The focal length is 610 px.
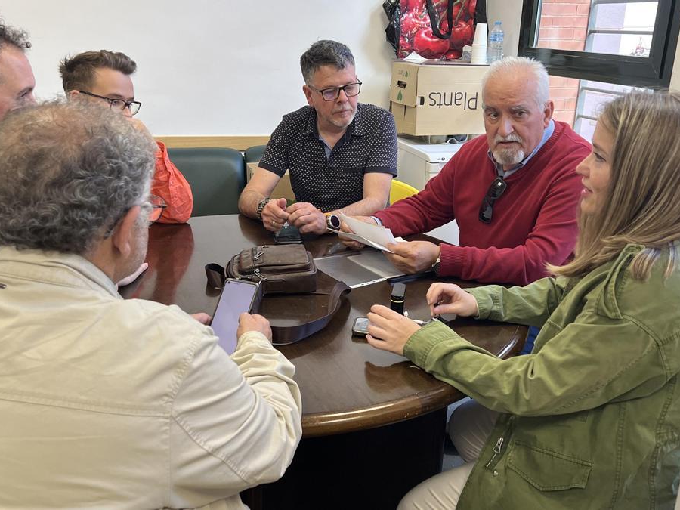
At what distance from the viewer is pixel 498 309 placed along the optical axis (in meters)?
1.48

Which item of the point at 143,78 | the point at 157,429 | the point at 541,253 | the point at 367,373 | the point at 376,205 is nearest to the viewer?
the point at 157,429

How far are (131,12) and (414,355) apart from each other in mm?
2780

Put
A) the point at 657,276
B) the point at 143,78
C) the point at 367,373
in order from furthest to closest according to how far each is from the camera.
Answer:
the point at 143,78 > the point at 367,373 > the point at 657,276

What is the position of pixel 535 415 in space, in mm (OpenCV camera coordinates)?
(364, 298, 1144)

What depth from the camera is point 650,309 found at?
105cm

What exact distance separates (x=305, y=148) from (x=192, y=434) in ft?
6.40

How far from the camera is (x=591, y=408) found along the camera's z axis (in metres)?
1.13

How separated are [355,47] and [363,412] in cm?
304

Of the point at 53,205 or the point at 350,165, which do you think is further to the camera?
the point at 350,165

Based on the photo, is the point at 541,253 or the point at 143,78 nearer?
the point at 541,253

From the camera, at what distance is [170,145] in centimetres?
348

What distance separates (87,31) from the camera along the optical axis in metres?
3.21

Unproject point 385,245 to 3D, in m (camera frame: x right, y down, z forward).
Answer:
(0.14, -0.03, 1.83)

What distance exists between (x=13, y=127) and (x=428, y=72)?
284 cm

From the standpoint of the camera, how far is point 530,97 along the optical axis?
6.27 feet

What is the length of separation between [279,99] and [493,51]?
4.31 feet

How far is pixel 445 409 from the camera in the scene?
61.4 inches

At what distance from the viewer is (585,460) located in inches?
45.3

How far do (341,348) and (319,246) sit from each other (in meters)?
0.72

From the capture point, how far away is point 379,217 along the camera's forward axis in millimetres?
2187

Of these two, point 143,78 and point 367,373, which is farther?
point 143,78

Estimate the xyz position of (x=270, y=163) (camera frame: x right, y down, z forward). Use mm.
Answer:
(-298, -394, 2647)
